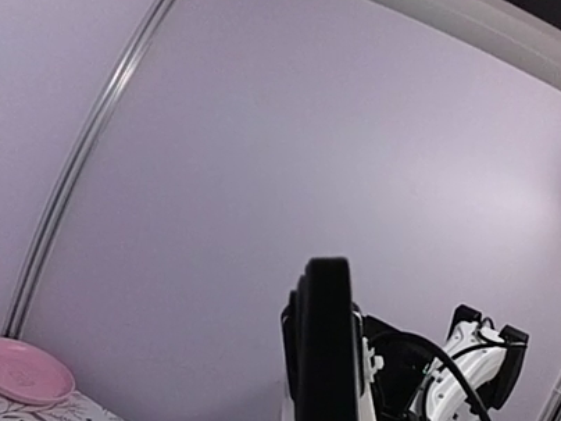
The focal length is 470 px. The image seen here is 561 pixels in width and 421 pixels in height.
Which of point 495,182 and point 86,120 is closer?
point 495,182

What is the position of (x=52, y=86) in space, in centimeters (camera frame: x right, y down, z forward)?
(-39.9, -21.6, 74.6)

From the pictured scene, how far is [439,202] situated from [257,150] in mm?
335

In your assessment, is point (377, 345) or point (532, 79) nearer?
point (377, 345)

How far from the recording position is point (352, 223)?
0.808 m

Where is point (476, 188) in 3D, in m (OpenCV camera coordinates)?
(0.346, -0.042, 0.786)

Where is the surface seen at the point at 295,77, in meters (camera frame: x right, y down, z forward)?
(0.024, -0.247, 0.856)

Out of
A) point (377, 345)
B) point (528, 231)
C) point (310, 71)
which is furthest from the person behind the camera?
point (310, 71)

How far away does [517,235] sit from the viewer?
76.6 centimetres

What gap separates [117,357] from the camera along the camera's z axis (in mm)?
834

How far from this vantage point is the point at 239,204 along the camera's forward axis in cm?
83.8

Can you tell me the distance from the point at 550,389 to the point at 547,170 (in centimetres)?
40.9

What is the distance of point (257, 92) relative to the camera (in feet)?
2.828

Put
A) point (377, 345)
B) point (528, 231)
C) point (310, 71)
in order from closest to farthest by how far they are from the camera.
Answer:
point (377, 345) < point (528, 231) < point (310, 71)

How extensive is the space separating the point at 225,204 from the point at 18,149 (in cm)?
38.4

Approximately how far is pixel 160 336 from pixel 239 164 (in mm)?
343

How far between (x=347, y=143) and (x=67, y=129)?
1.733 ft

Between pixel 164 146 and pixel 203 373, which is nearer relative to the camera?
pixel 203 373

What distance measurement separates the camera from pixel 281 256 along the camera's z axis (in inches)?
32.15

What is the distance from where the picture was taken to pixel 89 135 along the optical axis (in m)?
0.884

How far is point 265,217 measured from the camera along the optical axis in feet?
2.720

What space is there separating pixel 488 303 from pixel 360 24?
22.45 inches

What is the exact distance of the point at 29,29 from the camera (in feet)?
2.077
